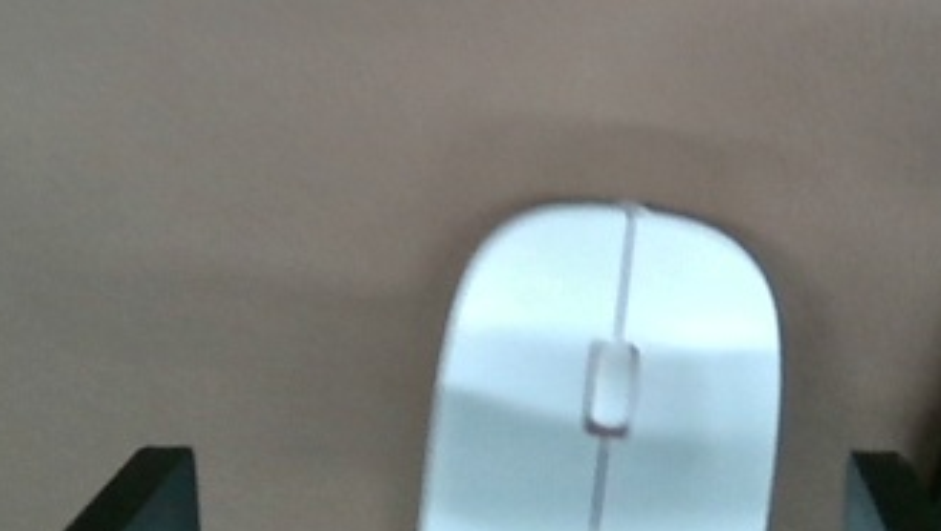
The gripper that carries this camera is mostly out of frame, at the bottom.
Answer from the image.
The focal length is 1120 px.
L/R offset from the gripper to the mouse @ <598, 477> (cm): 1.1 right
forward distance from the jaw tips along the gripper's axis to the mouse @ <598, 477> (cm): 1.6
